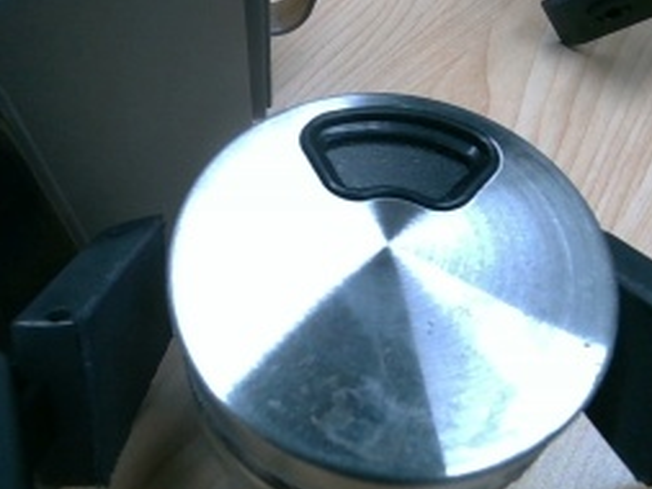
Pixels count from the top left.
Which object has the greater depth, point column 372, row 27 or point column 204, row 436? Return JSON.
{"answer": "point column 372, row 27"}
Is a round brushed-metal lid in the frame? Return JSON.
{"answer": true}
